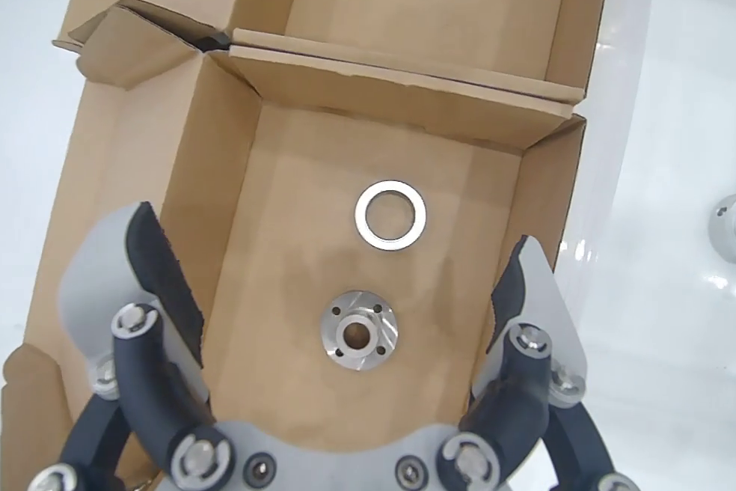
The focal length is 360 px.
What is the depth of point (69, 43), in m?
0.33
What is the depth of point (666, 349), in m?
0.23
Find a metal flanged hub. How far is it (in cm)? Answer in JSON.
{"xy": [358, 325], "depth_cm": 25.9}
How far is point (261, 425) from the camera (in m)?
0.27
